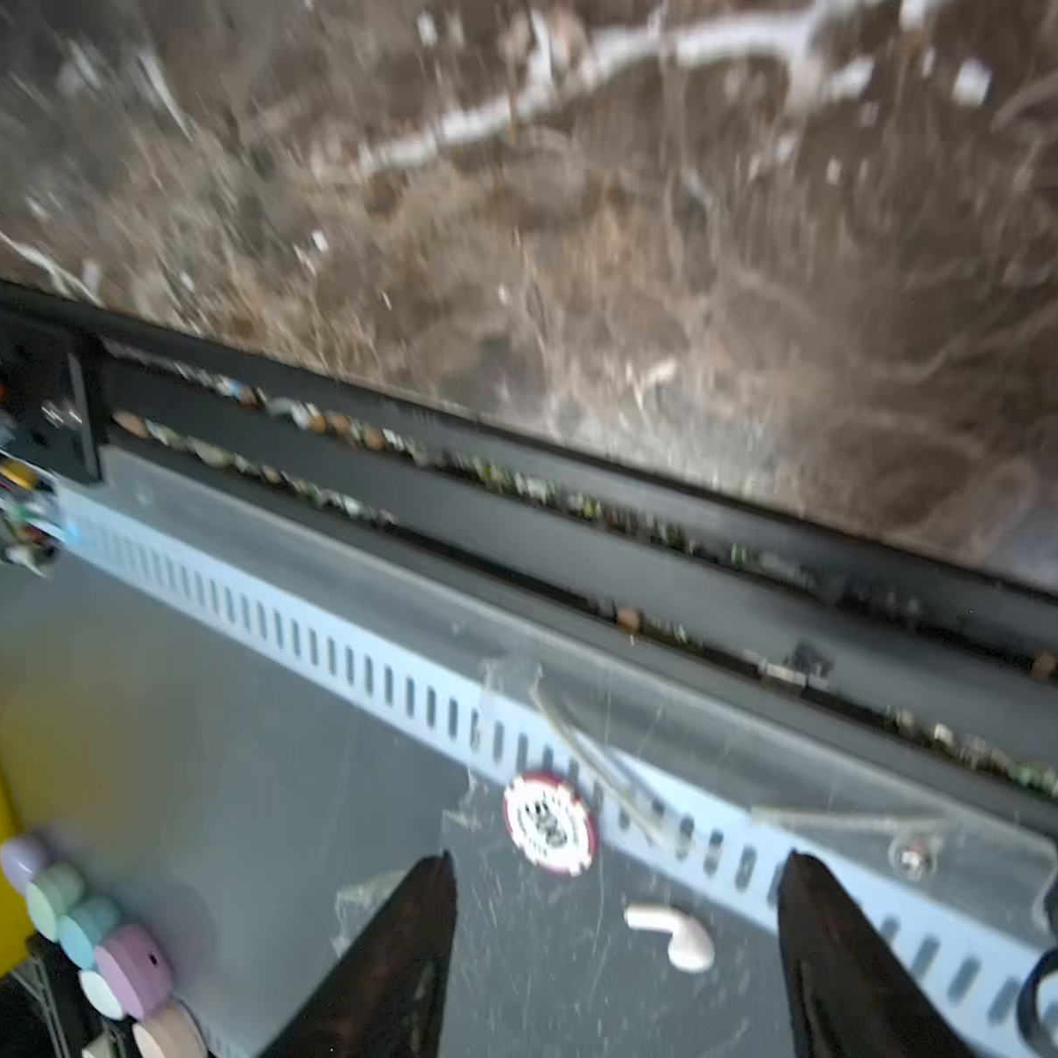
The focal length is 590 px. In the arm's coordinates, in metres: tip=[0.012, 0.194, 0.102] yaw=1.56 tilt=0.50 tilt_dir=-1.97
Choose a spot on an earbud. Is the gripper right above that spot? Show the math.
Earbud: at (644, 916)
Going straight down, the gripper lands at: (751, 642)
Gap right in the image ≈ -0.032 m
Gap up in the image ≈ -0.108 m
Image right, in the arm's axes = (cos(yaw), sin(yaw)) = (cos(1.56), sin(1.56)) = (0.011, 1.000)
Image up, in the arm's axes = (-sin(yaw), cos(yaw)) = (-1.000, 0.011)
Move = gap right × image right + gap up × image up = -0.032 × (0.011, 1.000) + (-0.108) × (-1.000, 0.011) = (0.108, -0.033) m
Target = tip + move = (0.012, 0.194) + (0.108, -0.033) = (0.120, 0.161) m
Distance to move = √(0.108² + (-0.033)²) = 0.113 m
Lined up (within 0.02 m)? 0.113 ≥ 0.02, so no
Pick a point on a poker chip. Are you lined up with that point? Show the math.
Poker chip: at (550, 821)
Going straight down, the gripper lands at: (751, 642)
Gap right in the image ≈ -0.068 m
Gap up in the image ≈ -0.079 m
Image right, in the arm's axes = (cos(yaw), sin(yaw)) = (cos(1.56), sin(1.56)) = (0.011, 1.000)
Image up, in the arm's axes = (-sin(yaw), cos(yaw)) = (-1.000, 0.011)
Move = gap right × image right + gap up × image up = -0.068 × (0.011, 1.000) + (-0.079) × (-1.000, 0.011) = (0.078, -0.069) m
Target = tip + move = (0.012, 0.194) + (0.078, -0.069) = (0.090, 0.125) m
Distance to move = √(0.078² + (-0.069)²) = 0.104 m
Lined up (within 0.02 m)? 0.104 ≥ 0.02, so no
